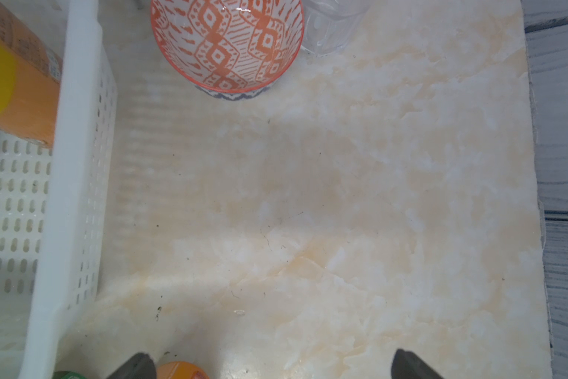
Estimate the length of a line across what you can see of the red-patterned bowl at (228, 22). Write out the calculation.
Actual size ≈ 11.1 cm
Opposite edges: (155, 37), (302, 37)
Apparent size = 302 - 155 = 147 px
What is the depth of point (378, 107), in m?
0.256
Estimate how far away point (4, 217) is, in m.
0.211
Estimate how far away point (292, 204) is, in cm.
23.9
